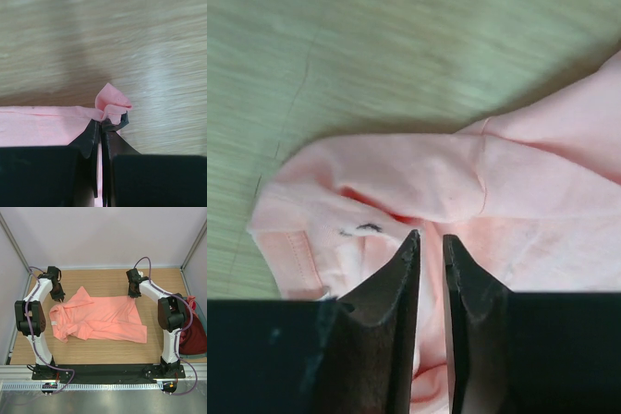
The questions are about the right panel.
Q: Are the gripper and the pink t-shirt near (589, 155) aligned to within 0.044 m?
A: nope
Q: How far ahead of the fingertips is the pink t-shirt near (589, 155), measured along the gripper's pointing direction?
A: approx. 0.075 m
